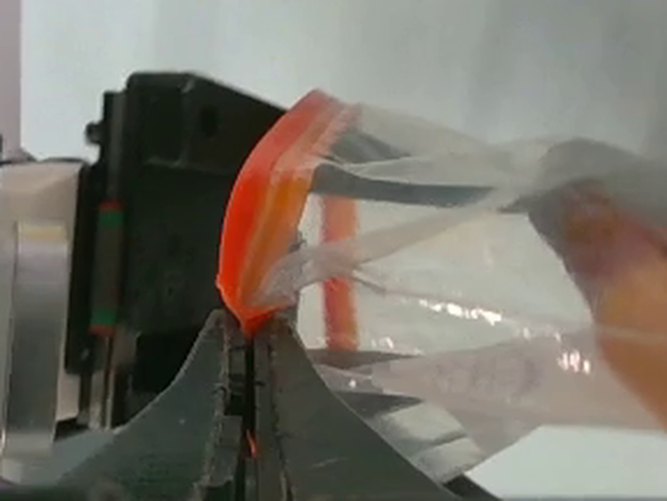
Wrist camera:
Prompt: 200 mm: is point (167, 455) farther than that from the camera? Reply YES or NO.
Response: NO

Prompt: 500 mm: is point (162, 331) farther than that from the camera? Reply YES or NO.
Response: NO

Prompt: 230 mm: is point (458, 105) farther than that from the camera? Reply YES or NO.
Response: YES

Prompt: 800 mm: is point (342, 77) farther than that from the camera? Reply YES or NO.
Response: NO

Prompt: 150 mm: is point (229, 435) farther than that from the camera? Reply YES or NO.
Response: NO

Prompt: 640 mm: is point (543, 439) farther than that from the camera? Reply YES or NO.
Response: NO

